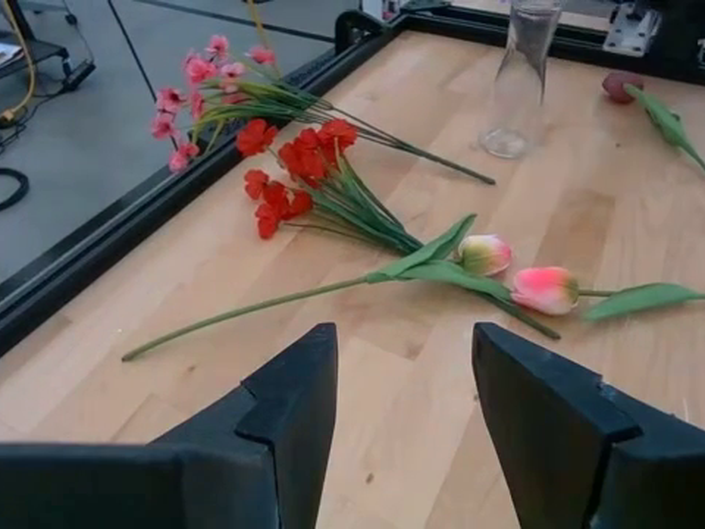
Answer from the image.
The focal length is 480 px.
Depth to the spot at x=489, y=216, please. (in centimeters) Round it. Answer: Approx. 42 centimeters
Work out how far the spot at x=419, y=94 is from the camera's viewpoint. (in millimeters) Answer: Approx. 584 millimeters
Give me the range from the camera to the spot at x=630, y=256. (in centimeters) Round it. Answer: Approx. 38 centimeters
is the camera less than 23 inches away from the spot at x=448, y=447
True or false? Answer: True
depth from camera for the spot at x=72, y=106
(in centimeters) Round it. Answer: Approx. 250 centimeters
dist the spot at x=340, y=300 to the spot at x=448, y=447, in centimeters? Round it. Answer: Approx. 13 centimeters
